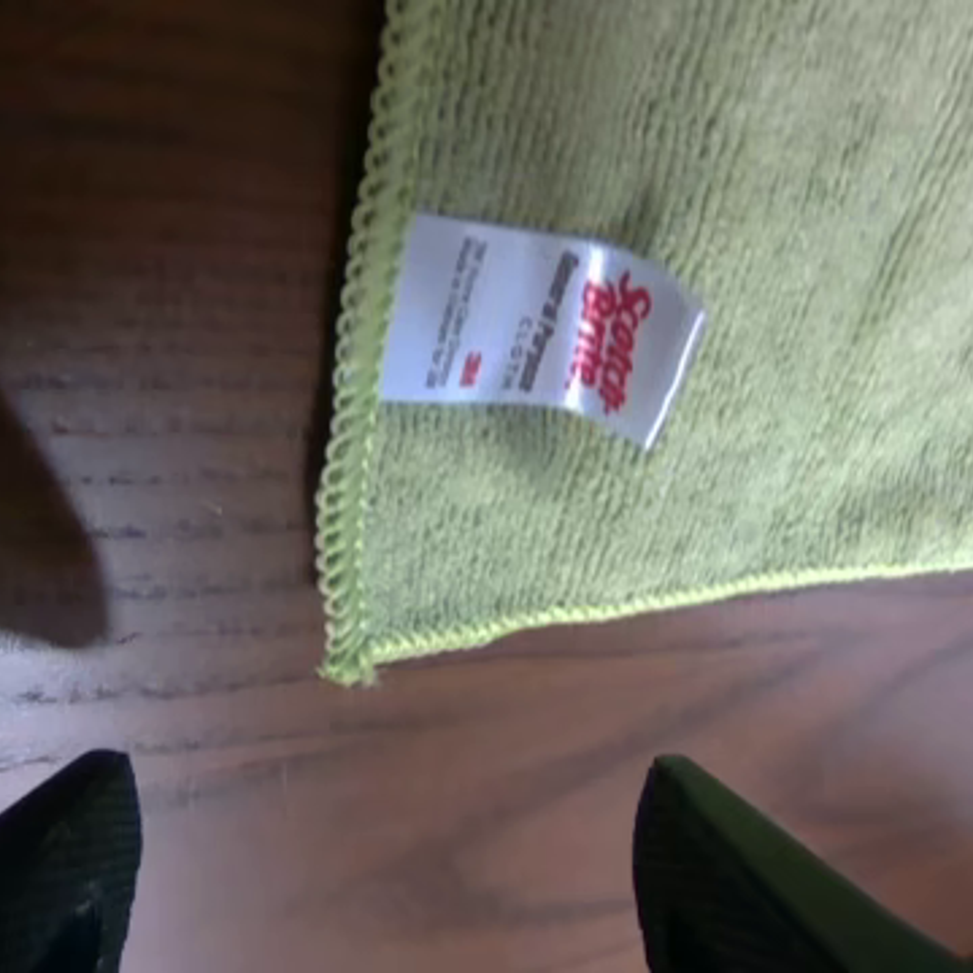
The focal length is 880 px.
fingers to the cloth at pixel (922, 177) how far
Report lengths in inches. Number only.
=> 4.5
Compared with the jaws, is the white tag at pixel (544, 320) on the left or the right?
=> right
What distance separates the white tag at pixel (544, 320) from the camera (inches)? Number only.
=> 4.0
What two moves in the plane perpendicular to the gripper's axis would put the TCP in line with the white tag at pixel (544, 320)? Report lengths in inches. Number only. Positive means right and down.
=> (0.8, -1.8)
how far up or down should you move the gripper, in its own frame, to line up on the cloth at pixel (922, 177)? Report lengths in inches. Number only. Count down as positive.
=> -2.3
